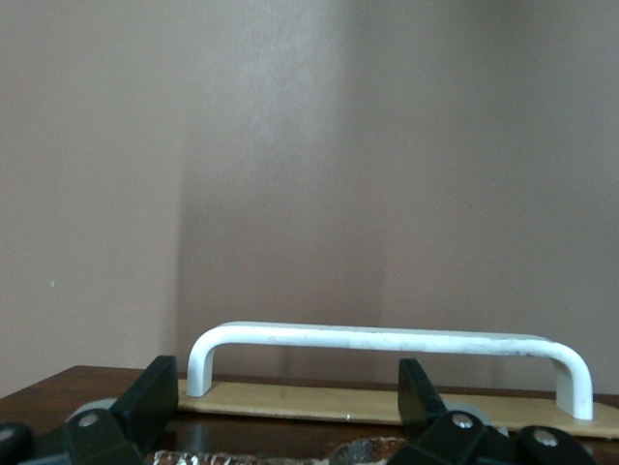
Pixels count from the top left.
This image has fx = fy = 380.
Question: Please estimate how far the surface at 235,433 lies from the surface at 528,446. Give it in metres. Answer in JSON.
Answer: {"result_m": 0.096}

Question: is the surface at 601,363 behind the surface at 368,347 depth-wise
Answer in JSON.
Answer: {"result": true}

Question: The surface at 235,433 is how far from the camera in metres? Answer in JSON.
Answer: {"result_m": 0.137}

Question: Is the surface at 348,443 at a shallower depth than the surface at 528,446? Answer in JSON.
Answer: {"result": false}

Question: Estimate the camera's range to the surface at 41,241. Give it in metres. Answer in JSON.
Answer: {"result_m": 0.322}

